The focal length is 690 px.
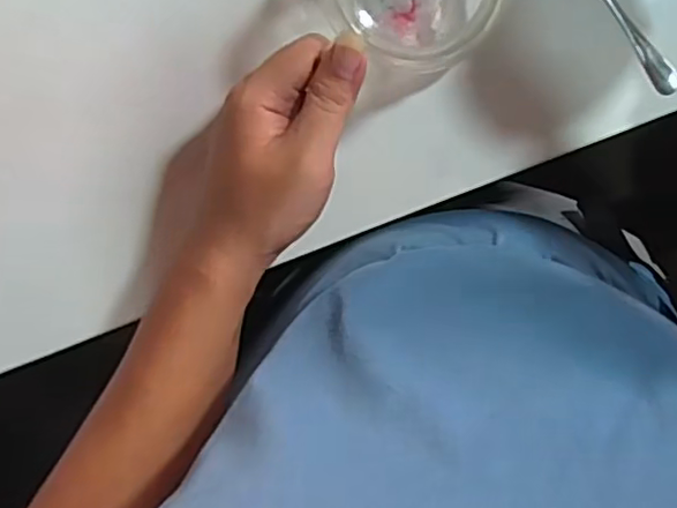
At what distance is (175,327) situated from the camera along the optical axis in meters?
0.347

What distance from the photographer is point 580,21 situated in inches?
15.95

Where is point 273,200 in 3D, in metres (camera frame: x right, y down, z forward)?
(-0.027, -0.026, 0.326)

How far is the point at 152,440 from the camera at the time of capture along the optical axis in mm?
345

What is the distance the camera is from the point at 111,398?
358mm

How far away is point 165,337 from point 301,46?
0.491 feet

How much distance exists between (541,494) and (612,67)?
29.3 centimetres

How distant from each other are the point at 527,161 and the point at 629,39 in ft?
0.331

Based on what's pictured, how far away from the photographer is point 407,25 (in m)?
0.391

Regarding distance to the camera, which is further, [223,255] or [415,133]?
[415,133]

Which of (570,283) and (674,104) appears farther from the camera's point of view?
(674,104)

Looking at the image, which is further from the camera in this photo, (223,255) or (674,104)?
(674,104)

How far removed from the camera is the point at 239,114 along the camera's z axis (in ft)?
1.071

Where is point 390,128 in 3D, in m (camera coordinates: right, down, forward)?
(0.034, -0.079, 0.429)

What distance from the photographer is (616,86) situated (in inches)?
16.12

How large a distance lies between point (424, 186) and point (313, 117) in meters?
0.135

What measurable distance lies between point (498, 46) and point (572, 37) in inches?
1.91

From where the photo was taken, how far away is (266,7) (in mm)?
419

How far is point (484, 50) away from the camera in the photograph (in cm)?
41.0

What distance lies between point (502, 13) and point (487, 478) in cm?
28.9

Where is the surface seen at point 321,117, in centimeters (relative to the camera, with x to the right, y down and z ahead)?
(-0.6, -6.3, 31.8)
